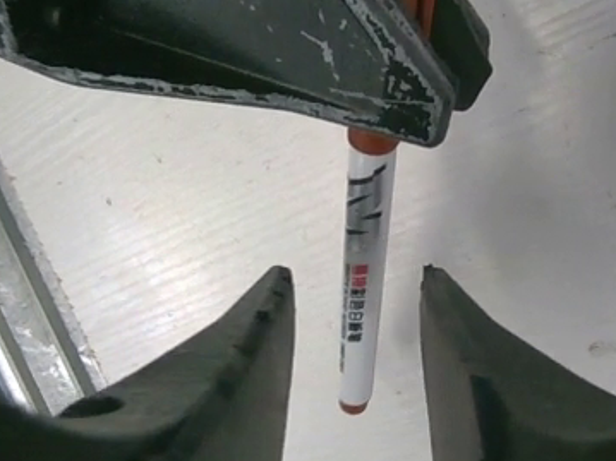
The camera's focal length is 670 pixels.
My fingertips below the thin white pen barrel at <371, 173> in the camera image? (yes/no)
yes

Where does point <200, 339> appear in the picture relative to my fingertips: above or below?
below

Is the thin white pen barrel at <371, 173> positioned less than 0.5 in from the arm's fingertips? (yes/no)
no

